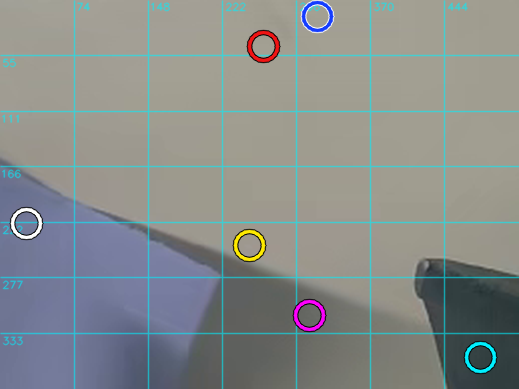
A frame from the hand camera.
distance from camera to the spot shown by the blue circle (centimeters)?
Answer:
Somewhere near 15.9 cm.
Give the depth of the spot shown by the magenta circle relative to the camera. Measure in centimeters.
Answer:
About 13.6 cm from the camera.
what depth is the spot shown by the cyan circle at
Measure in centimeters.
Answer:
9.3 cm or so.
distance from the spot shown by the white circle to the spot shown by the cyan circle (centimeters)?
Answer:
~10.1 cm
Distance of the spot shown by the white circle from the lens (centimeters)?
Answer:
That's 16.1 cm.
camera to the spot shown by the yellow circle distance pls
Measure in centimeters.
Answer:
Looks like 14.5 cm.
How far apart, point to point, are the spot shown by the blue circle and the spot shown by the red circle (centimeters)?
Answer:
Around 1.2 cm.
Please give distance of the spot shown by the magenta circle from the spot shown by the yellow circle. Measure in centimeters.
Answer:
They're about 1.8 cm apart.
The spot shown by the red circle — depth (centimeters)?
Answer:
It's 16.0 cm away.
